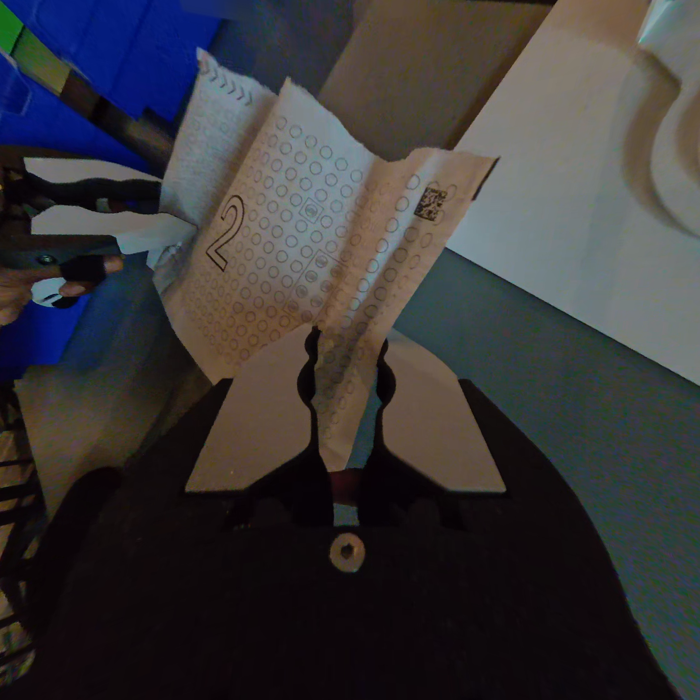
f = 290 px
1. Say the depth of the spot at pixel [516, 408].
12.8 cm
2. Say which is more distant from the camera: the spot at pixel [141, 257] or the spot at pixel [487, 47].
the spot at pixel [141, 257]
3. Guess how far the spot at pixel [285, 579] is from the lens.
4.6 cm
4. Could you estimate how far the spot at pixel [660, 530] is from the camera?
10.2 cm
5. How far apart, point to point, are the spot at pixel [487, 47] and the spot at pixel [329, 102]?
9.9 cm
